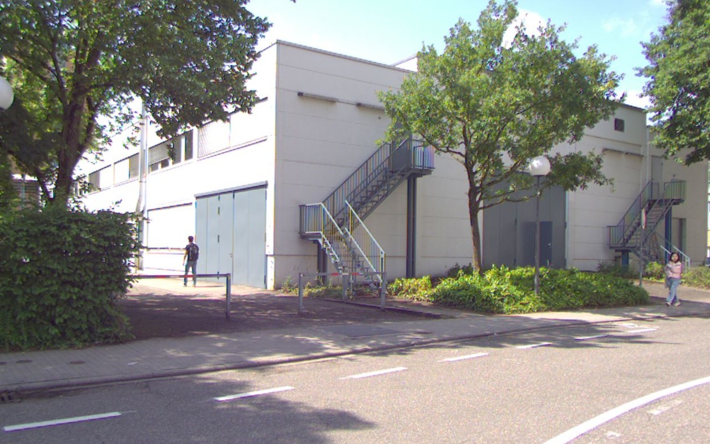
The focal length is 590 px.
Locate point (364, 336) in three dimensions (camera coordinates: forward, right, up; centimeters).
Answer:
(985, 15, -183)

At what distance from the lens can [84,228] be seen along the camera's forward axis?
850cm

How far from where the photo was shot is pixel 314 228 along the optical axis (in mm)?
20155

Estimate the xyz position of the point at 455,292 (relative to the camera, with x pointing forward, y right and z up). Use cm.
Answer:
(1553, 250, -173)

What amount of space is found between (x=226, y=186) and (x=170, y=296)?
730 cm

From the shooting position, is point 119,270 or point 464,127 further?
point 464,127

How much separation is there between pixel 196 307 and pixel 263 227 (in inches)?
270

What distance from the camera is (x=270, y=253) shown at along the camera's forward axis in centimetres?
1919

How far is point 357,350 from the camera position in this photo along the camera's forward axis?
914 centimetres

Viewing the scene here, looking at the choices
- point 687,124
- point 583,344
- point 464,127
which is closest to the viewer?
point 583,344

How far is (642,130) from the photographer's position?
33.6m

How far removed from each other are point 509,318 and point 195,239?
46.9 feet

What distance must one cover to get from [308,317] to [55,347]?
5.31 meters

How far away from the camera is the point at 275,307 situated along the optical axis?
1345 cm

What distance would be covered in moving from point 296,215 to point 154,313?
28.5 feet

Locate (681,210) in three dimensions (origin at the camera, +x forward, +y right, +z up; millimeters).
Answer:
(35945, 17880, 565)

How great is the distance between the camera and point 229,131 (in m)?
21.8

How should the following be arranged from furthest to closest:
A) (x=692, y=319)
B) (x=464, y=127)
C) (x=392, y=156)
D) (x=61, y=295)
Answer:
(x=392, y=156) → (x=464, y=127) → (x=692, y=319) → (x=61, y=295)

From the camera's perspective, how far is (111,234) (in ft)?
28.8

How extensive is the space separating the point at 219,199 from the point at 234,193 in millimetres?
975

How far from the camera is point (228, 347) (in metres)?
8.51

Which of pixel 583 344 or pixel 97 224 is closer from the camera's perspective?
pixel 97 224

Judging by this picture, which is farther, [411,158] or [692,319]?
[411,158]
